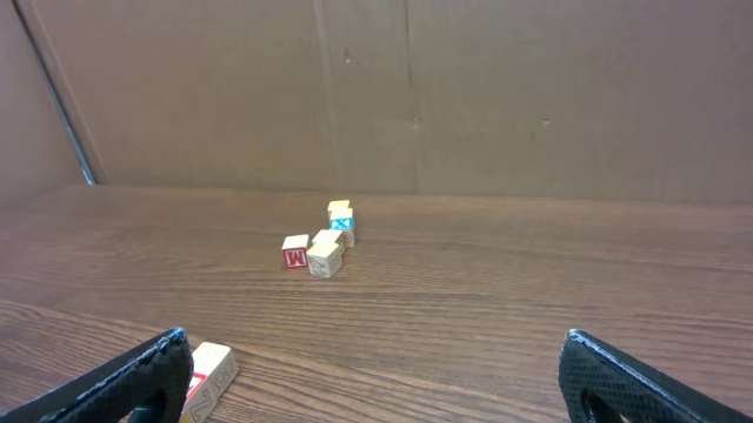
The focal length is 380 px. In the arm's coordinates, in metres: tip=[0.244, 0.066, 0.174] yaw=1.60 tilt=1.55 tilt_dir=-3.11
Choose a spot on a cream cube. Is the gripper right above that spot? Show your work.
Cream cube: at (325, 257)
Spot straight below the gripper: below the picture
Offset right in the picture ≈ -0.075 m
Offset up in the picture ≈ 0.302 m
Picture right, in the arm's axes = (cos(yaw), sin(yaw)) = (cos(1.60), sin(1.60)) = (-0.029, 1.000)
Picture up, in the arm's axes = (-sin(yaw), cos(yaw)) = (-1.000, -0.029)
Move = offset right · picture right + offset up · picture up = -0.075 · (-0.029, 1.000) + 0.302 · (-1.000, -0.029) = (-0.300, -0.084) m
New position = tip + move = (0.244, 0.066) + (-0.300, -0.084) = (-0.056, -0.018) m
Distance to move = √((-0.300)² + (-0.084)²) = 0.312 m
Lined up (within 0.02 m)? 0.312 ≥ 0.02, so no
